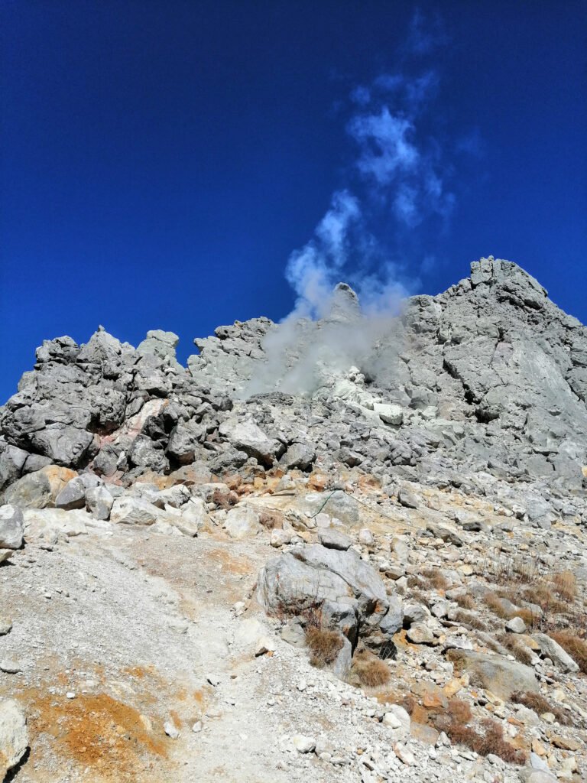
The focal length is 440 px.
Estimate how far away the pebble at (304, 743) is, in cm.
619.1
